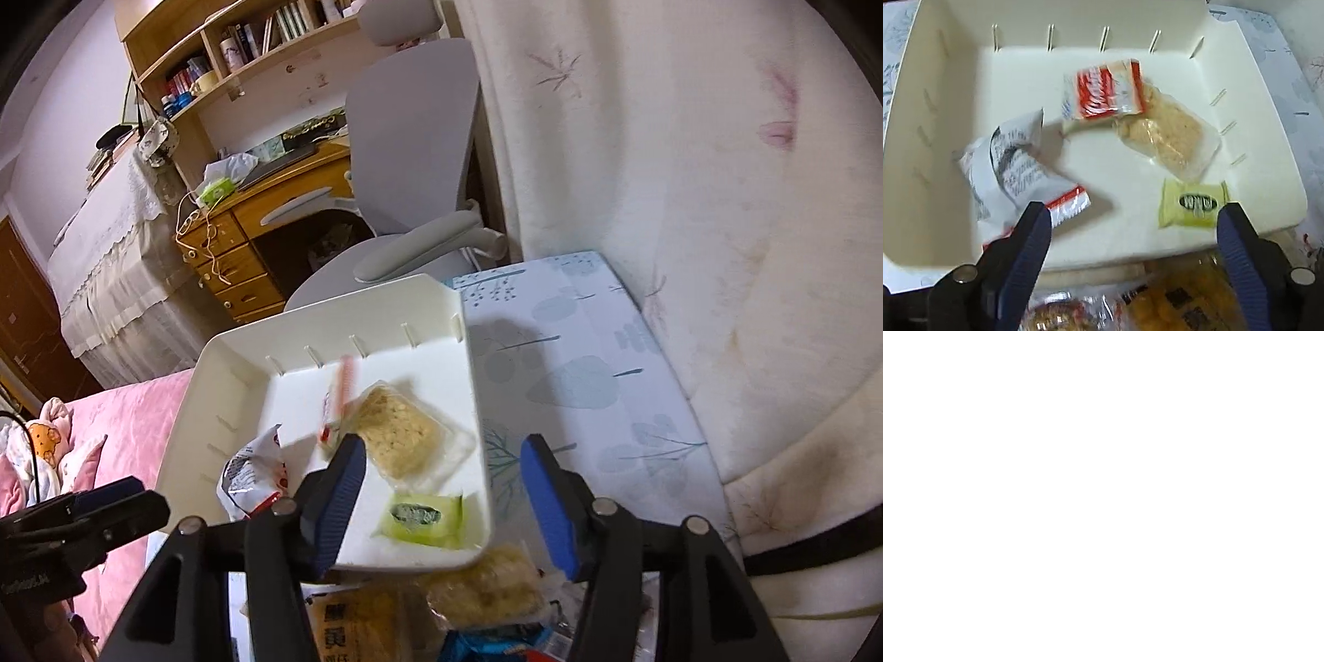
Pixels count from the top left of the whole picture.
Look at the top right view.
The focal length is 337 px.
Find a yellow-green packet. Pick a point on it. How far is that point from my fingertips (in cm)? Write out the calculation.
Where the fingertips would meet: at (1129, 212), depth ≈ 13.1 cm
Yellow-green packet: at (1193, 203), depth ≈ 28.8 cm
Ahead = object depth - fingertip depth = 28.8 - 13.1 = 15.7 cm
Right of the fingertips ≈ 5.7 cm
Down from the fingertips ≈ 3.5 cm
Straight-line distance = √(ahead² + right² + down²) = √(15.7² + 5.7² + 3.5²) = 17.1 cm
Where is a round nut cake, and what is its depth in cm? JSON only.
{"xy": [1058, 327], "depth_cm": 20.0}
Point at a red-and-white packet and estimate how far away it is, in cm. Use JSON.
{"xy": [1107, 96], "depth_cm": 29.2}
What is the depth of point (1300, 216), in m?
0.234
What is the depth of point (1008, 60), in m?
0.329
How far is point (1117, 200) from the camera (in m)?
0.289
